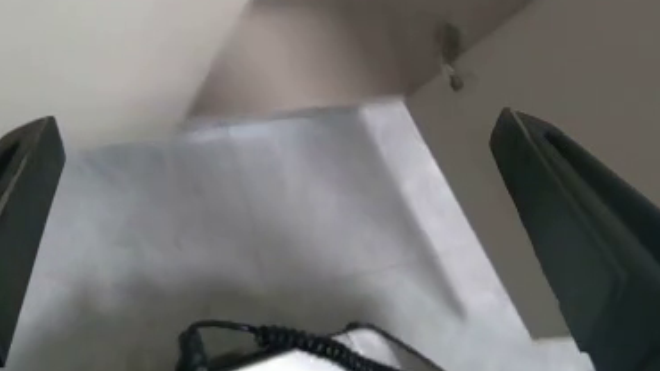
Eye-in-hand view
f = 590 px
Give the depth of pixel (584, 27) relative to the camera. Measure in cm. 64.7
pixel (88, 304) or pixel (407, 41) nearer to camera pixel (88, 304)
the depth at pixel (507, 65)? Measure in cm. 73.0
Is the distance from the camera to pixel (213, 95) smaller than the distance from the camera to pixel (355, 82)? Reply YES or NO. YES
the depth at pixel (131, 318)? Measure in cm. 72.2
Checking: how far is pixel (88, 304) from pixel (584, 27)? Measure in cm. 65.2
